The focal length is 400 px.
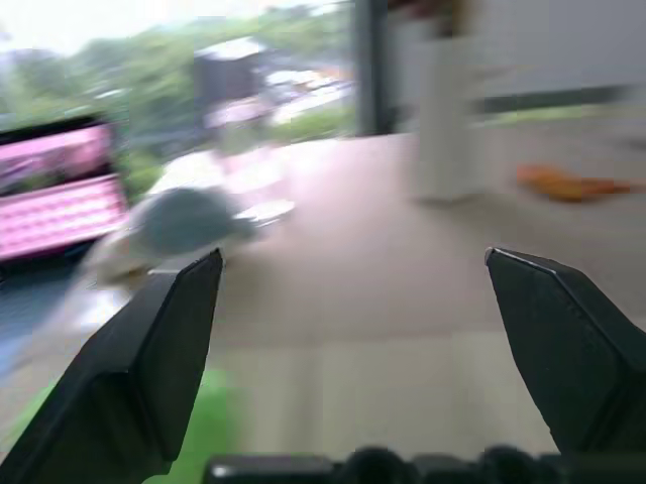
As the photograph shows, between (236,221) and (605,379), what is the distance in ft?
0.818

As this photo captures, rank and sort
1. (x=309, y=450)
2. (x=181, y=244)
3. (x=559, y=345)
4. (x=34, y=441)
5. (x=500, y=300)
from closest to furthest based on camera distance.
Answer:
(x=34, y=441)
(x=559, y=345)
(x=500, y=300)
(x=309, y=450)
(x=181, y=244)

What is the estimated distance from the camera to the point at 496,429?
0.160m

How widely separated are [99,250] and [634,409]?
1.121 feet

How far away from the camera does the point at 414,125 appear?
0.341m

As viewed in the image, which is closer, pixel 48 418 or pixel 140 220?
pixel 48 418

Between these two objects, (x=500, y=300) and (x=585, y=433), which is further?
(x=500, y=300)

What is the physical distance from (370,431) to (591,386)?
0.122m

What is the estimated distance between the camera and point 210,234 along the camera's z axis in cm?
28.0

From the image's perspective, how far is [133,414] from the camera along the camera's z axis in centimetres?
6.3

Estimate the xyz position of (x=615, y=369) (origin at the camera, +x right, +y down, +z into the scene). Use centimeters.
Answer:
(4.6, 2.0, 6.0)

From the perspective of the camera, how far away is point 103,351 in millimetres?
61

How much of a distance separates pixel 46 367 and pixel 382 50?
0.784m

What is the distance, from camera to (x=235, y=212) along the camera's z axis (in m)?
0.289

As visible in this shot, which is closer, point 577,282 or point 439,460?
point 439,460

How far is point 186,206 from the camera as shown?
0.285 metres

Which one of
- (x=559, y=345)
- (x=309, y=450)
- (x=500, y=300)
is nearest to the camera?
(x=559, y=345)

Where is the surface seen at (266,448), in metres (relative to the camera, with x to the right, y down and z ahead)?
(-0.023, 0.089, 0.169)

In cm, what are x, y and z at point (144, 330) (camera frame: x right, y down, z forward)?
(-2.9, 1.5, 6.4)

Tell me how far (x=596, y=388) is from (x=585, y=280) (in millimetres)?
20

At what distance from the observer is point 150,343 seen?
63mm

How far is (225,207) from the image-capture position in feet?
0.940

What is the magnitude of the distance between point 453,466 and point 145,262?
28.0cm
